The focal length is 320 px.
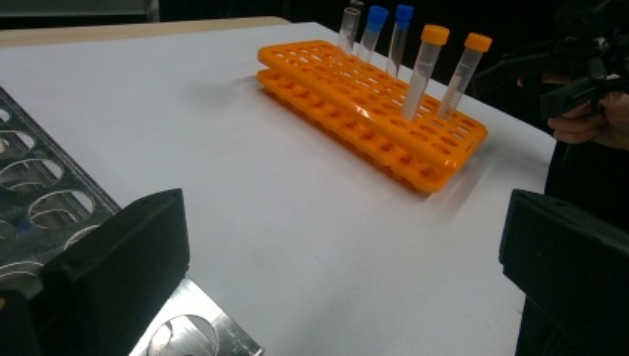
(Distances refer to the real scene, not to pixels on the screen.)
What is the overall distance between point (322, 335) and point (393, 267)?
0.253 feet

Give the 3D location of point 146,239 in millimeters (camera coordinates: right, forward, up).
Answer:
(-36, 68, -13)

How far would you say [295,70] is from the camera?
334 mm

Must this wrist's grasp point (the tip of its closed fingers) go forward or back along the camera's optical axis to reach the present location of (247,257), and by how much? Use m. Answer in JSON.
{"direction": "forward", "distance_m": 0.093}

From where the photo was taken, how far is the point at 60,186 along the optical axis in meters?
0.124

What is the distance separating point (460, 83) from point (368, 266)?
207 mm

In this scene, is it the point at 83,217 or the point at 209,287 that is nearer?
the point at 83,217

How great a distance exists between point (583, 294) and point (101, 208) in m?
0.146

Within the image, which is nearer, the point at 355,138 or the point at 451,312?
the point at 451,312

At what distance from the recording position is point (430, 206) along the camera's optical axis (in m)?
0.296

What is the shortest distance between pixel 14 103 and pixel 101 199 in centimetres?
7.9

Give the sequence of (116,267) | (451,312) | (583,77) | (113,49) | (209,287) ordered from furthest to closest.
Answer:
(113,49) > (583,77) > (451,312) > (209,287) > (116,267)

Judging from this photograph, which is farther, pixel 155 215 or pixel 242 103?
pixel 242 103

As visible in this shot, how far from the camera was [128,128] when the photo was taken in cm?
27.1

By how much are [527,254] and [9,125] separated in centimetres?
20.0

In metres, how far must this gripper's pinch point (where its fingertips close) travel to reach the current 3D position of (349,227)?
0.141

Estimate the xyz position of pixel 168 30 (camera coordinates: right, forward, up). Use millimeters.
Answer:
(-231, 506, 234)

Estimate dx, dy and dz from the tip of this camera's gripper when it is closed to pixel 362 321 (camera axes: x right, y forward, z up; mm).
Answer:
(19, 80, -79)

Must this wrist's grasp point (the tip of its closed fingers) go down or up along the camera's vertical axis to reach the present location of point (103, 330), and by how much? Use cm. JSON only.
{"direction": "down", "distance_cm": 1.9}

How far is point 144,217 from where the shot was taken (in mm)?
69

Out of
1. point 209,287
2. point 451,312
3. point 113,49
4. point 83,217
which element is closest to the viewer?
point 83,217

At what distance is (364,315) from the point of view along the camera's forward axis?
19.7 centimetres

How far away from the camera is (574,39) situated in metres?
0.324

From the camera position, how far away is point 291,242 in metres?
0.225

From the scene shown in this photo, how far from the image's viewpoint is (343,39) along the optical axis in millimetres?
368

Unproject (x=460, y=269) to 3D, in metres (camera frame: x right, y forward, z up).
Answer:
(0.113, 0.247, -0.070)

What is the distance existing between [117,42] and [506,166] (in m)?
0.496
